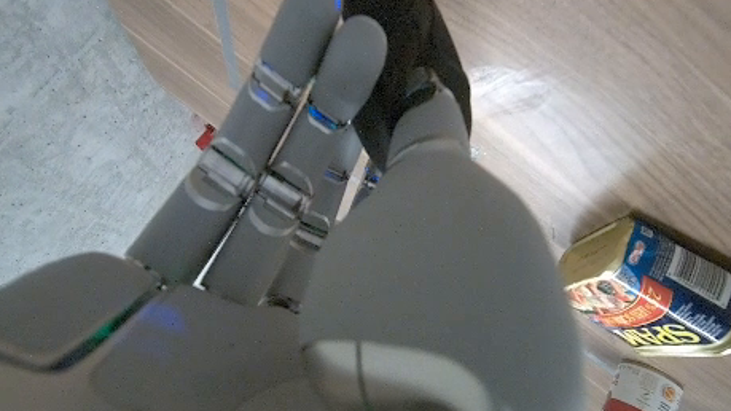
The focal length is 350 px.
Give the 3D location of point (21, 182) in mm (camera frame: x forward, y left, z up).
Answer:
(536, 554, 34)

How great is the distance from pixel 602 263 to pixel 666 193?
0.06 m

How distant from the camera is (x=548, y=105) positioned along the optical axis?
9.09 inches

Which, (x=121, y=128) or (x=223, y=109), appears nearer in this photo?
(x=223, y=109)

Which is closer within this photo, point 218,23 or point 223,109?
point 218,23

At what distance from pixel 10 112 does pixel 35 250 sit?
1.078 feet

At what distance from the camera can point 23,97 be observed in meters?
0.46

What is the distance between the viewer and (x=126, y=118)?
2.274 ft

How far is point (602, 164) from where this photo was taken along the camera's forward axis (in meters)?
0.24

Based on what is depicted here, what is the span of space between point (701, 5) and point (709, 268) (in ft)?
0.56

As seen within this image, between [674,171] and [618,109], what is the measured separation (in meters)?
0.05

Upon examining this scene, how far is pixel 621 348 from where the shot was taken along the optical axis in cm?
45.7

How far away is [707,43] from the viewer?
0.535ft

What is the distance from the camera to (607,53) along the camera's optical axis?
0.19m

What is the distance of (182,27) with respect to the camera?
431 mm

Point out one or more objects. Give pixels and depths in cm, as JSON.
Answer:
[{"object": "flat tin", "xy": [661, 290], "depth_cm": 24.0}]

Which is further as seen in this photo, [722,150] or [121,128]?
[121,128]

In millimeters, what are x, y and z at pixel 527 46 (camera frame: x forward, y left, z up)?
(208, -89, 81)
